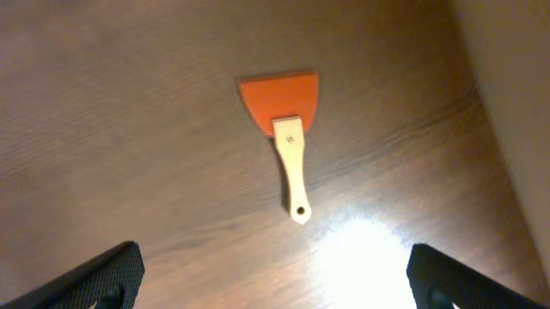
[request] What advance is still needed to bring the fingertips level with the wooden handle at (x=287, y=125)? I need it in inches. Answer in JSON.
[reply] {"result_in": 9.7}
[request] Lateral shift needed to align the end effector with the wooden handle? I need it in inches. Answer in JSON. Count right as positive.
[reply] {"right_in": 0.6}
